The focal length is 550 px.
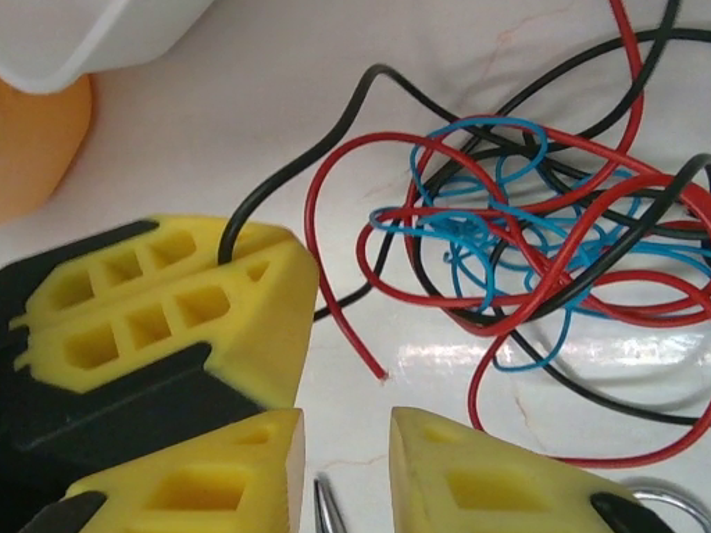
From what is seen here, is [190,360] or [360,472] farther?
[360,472]

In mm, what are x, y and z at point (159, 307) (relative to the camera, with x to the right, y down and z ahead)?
(-42, 9, 116)

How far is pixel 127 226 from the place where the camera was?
135 millimetres

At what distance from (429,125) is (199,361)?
137mm

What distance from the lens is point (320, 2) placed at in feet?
0.69

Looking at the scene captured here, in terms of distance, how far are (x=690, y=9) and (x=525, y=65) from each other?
0.05 meters

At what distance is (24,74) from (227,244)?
0.559 ft

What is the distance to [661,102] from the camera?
0.548 feet

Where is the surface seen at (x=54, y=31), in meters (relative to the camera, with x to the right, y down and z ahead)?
(-0.144, -0.113, 0.250)

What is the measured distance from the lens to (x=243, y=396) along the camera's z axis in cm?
11.4

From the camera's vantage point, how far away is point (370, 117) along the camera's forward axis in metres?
0.22

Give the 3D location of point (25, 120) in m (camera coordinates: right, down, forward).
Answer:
(-0.160, -0.071, 0.255)

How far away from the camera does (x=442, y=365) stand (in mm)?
242

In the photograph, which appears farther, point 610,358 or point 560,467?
point 610,358

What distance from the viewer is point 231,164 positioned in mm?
263

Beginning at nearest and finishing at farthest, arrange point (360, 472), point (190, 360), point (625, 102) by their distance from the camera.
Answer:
point (190, 360)
point (625, 102)
point (360, 472)

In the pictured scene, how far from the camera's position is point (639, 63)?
0.16 meters

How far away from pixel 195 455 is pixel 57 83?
19.4 cm

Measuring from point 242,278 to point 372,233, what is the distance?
0.12 meters

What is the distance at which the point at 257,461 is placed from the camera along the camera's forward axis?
73mm

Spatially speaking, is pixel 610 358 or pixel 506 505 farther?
pixel 610 358

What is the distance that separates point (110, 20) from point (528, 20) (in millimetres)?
142

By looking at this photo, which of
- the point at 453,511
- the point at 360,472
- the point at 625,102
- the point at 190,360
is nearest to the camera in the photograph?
the point at 453,511
